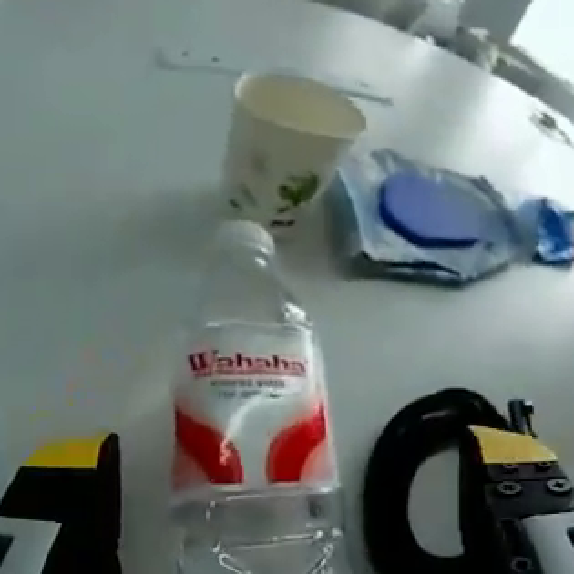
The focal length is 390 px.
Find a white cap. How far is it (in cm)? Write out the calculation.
Location: (246, 234)
Endpoints: (216, 231), (272, 239)
Apparent size = sqrt((272 - 216)**2 + (239 - 231)**2) = 57 px
True size ~ 2.5 cm
Distance = focal length * true size / apparent size = 390 * 2.5 / 57 = 17.1 cm
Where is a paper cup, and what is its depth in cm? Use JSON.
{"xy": [290, 133], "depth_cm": 16.2}
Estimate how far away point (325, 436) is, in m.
0.11
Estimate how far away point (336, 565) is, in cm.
12.5
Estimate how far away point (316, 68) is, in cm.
44.8
